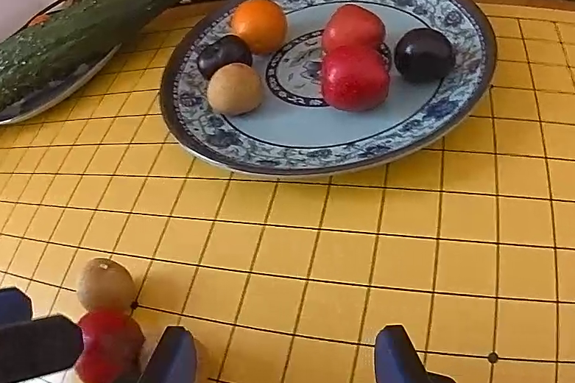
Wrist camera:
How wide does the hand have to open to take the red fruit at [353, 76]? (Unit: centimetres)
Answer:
Approximately 3.0 cm.
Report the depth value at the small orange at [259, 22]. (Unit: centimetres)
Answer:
I'd say 22.8 cm.
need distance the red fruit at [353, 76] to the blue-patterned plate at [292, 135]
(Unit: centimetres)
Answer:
It's about 4.0 cm.
